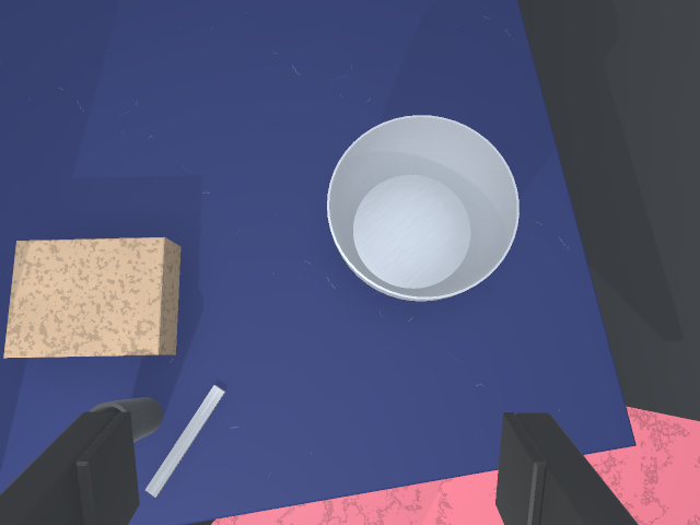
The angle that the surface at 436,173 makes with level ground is 67 degrees.
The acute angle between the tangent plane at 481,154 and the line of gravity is 4 degrees.
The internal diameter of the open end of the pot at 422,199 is 131mm.
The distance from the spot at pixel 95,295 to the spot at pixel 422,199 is 274mm.
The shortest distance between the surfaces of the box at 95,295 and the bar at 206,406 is 42mm.
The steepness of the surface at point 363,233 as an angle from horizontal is 0 degrees.
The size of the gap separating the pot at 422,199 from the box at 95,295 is 134mm.
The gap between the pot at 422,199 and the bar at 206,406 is 145mm.
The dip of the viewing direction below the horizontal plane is 79 degrees.
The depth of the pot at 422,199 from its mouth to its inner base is 74mm.
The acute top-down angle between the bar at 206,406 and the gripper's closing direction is 58 degrees.
